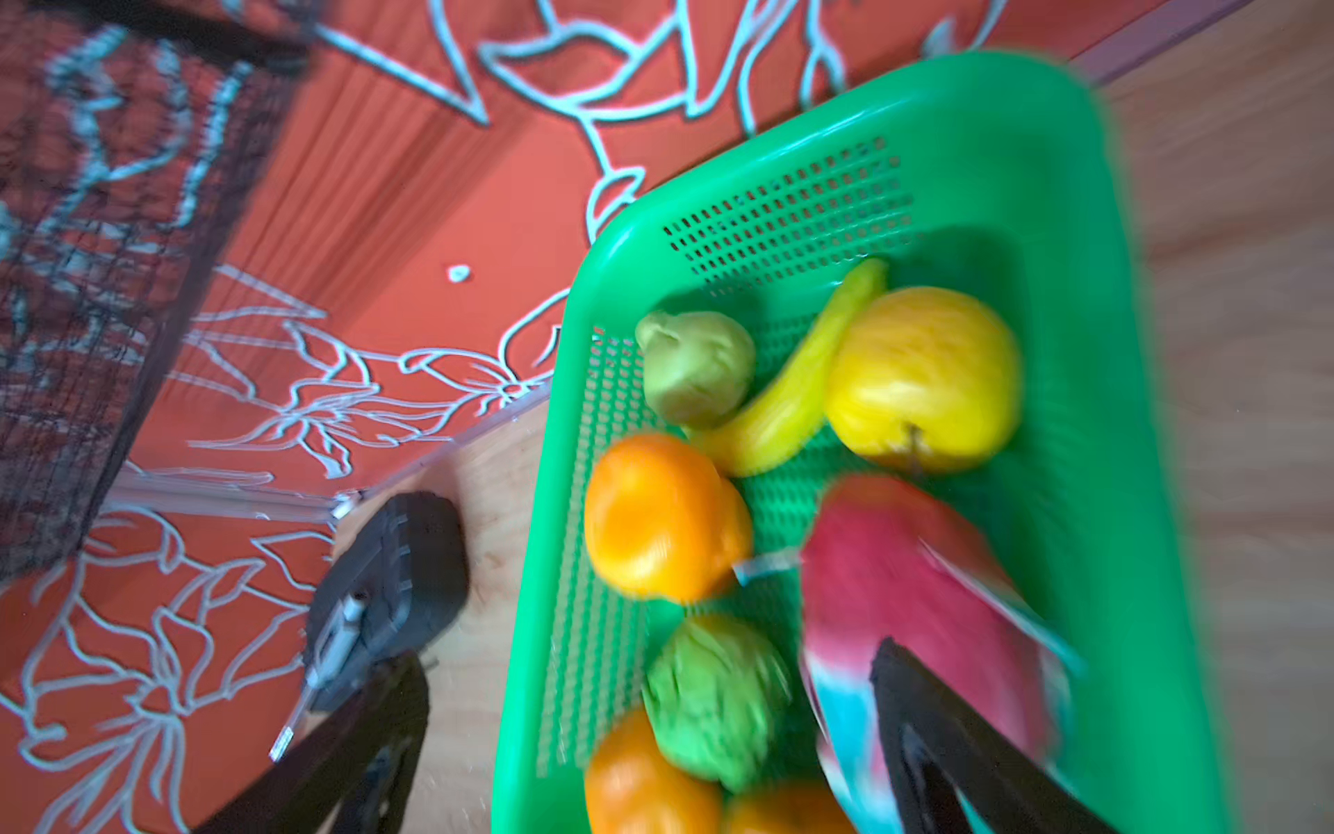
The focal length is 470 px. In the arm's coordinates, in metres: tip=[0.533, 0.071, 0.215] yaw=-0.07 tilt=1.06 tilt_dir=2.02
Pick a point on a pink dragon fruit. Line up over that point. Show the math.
Pink dragon fruit: pixel (902, 570)
Spot straight below the gripper: (842, 643)
Gap right in the image ≈ 0.023 m
Gap up in the image ≈ 0.023 m
Image right, in the arm's axes = (cos(yaw), sin(yaw)) = (cos(-0.07), sin(-0.07)) = (0.998, -0.070)
Image up, in the arm's axes = (-sin(yaw), cos(yaw)) = (0.070, 0.998)
Move = gap right × image right + gap up × image up = 0.023 × (0.998, -0.070) + 0.023 × (0.070, 0.998) = (0.025, 0.021) m
New position = tip + move = (0.533, 0.071) + (0.025, 0.021) = (0.558, 0.092) m
Length of the move = √(0.025² + 0.021²) = 0.033 m
Lined up already (within 0.02 m)? 0.033 ≥ 0.02, so no
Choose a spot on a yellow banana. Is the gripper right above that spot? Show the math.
Yellow banana: pixel (787, 390)
Spot straight below the gripper: (842, 643)
Gap right in the image ≈ -0.029 m
Gap up in the image ≈ 0.118 m
Image right, in the arm's axes = (cos(yaw), sin(yaw)) = (cos(-0.07), sin(-0.07)) = (0.998, -0.070)
Image up, in the arm's axes = (-sin(yaw), cos(yaw)) = (0.070, 0.998)
Move = gap right × image right + gap up × image up = -0.029 × (0.998, -0.070) + 0.118 × (0.070, 0.998) = (-0.021, 0.120) m
New position = tip + move = (0.533, 0.071) + (-0.021, 0.120) = (0.512, 0.191) m
Length of the move = √((-0.021)² + 0.120²) = 0.122 m
Lined up (within 0.02 m)? 0.122 ≥ 0.02, so no
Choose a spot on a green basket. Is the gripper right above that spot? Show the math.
Green basket: pixel (1011, 108)
Spot straight below the gripper: (842, 643)
Gap right in the image ≈ 0.092 m
Gap up in the image ≈ 0.165 m
Image right, in the arm's axes = (cos(yaw), sin(yaw)) = (cos(-0.07), sin(-0.07)) = (0.998, -0.070)
Image up, in the arm's axes = (-sin(yaw), cos(yaw)) = (0.070, 0.998)
Move = gap right × image right + gap up × image up = 0.092 × (0.998, -0.070) + 0.165 × (0.070, 0.998) = (0.103, 0.158) m
New position = tip + move = (0.533, 0.071) + (0.103, 0.158) = (0.636, 0.229) m
Length of the move = √(0.103² + 0.158²) = 0.189 m
Lined up (within 0.02 m)? 0.189 ≥ 0.02, so no
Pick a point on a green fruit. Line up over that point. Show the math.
Green fruit: pixel (714, 693)
Spot straight below the gripper: (842, 643)
Gap right in the image ≈ -0.071 m
Gap up in the image ≈ -0.023 m
Image right, in the arm's axes = (cos(yaw), sin(yaw)) = (cos(-0.07), sin(-0.07)) = (0.998, -0.070)
Image up, in the arm's axes = (-sin(yaw), cos(yaw)) = (0.070, 0.998)
Move = gap right × image right + gap up × image up = -0.071 × (0.998, -0.070) + (-0.023) × (0.070, 0.998) = (-0.072, -0.018) m
New position = tip + move = (0.533, 0.071) + (-0.072, -0.018) = (0.461, 0.053) m
Length of the move = √((-0.072)² + (-0.018)²) = 0.074 m
Lined up already (within 0.02 m)? 0.074 ≥ 0.02, so no
